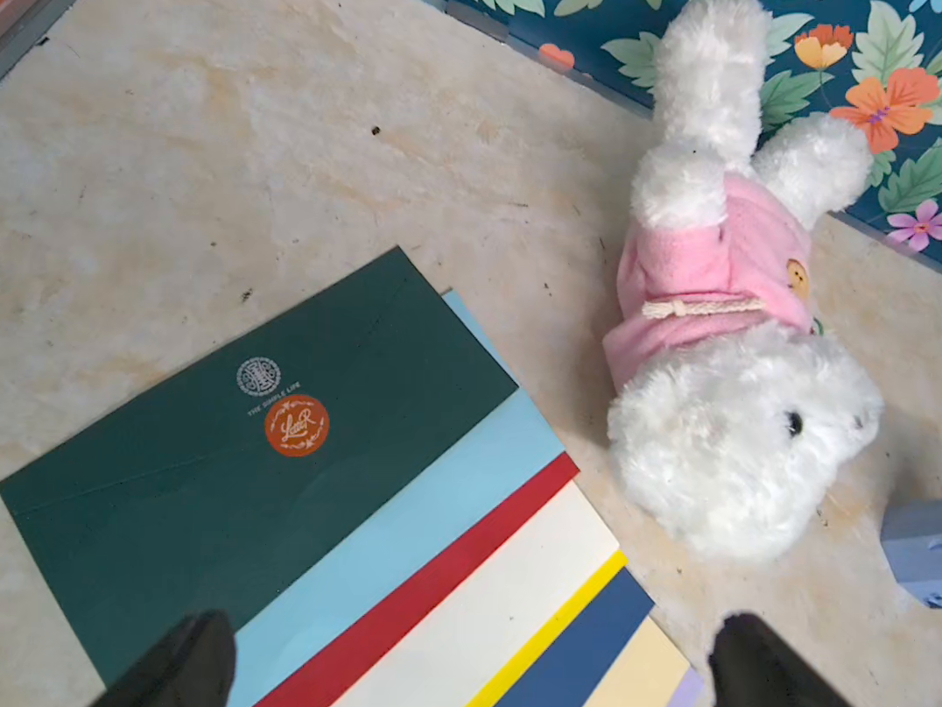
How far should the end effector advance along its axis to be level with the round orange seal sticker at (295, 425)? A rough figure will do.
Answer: 18 cm or so.
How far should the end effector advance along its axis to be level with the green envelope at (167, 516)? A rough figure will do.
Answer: 13 cm or so.
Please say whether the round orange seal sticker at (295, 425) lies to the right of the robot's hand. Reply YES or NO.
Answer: NO.
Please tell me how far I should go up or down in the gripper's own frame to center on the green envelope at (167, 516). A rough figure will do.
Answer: The up/down offset of the green envelope at (167, 516) from the tool axis, in the gripper frame, is 11 cm down.
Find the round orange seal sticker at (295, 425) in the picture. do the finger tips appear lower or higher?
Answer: The finger tips are lower in the picture.
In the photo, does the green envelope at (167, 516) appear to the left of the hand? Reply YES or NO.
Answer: YES.
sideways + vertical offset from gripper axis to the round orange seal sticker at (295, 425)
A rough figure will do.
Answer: It's 9 cm to the left and 10 cm down in the gripper's frame.
